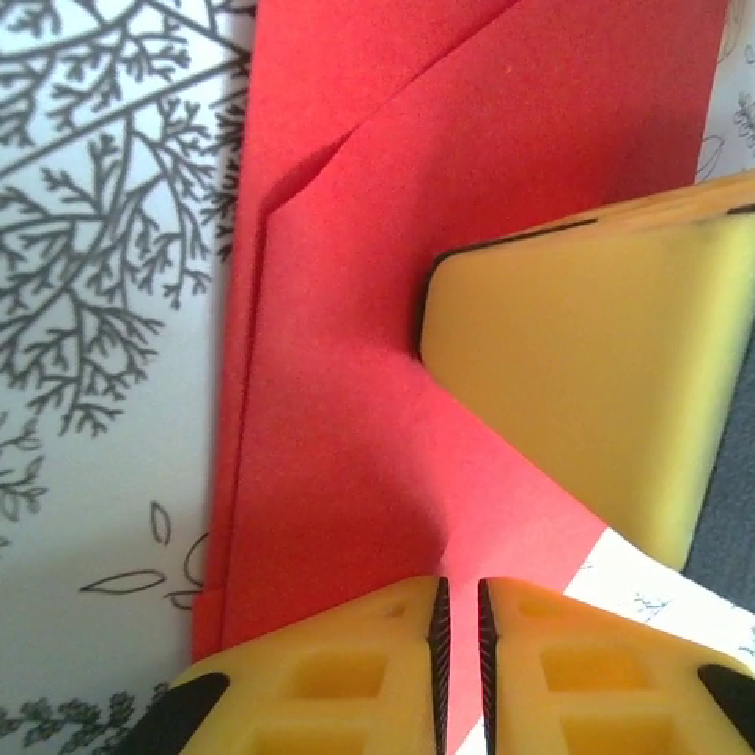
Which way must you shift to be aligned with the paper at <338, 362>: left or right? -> left
